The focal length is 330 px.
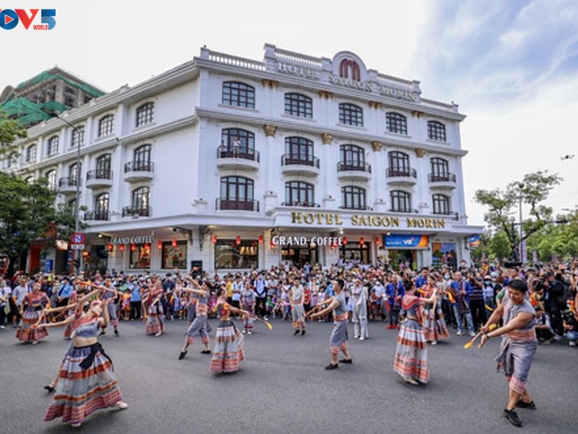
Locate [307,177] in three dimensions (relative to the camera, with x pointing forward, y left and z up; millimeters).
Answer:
(24338, -1384, 2902)

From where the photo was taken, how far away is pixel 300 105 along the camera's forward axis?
994 inches

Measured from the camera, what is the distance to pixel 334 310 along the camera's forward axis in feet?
24.3

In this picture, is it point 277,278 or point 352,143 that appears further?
point 352,143

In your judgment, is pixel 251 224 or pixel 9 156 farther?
pixel 9 156

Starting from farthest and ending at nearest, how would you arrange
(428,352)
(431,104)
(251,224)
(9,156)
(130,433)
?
(431,104) > (9,156) > (251,224) > (428,352) > (130,433)

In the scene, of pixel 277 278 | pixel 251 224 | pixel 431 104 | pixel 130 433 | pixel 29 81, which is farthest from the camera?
pixel 29 81

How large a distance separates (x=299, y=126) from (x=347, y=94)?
5.11 metres

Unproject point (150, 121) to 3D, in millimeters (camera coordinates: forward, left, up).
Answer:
(24954, 10256, 7059)

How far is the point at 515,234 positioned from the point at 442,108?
15.9m

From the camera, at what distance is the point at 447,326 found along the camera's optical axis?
39.0 feet

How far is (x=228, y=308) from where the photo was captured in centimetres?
719

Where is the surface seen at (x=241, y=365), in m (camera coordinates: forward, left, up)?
(7.53, 1.06, -3.32)

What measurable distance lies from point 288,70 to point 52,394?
78.0 ft

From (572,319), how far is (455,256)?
20.1 m

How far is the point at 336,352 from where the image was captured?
23.5 ft

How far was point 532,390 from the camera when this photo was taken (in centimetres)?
574

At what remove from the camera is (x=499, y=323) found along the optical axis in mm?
10460

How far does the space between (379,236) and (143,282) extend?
16541mm

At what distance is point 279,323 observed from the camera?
13.4 metres

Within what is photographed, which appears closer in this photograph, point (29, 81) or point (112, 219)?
point (112, 219)

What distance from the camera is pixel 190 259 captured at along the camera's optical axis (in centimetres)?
2107

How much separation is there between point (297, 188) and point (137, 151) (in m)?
12.4
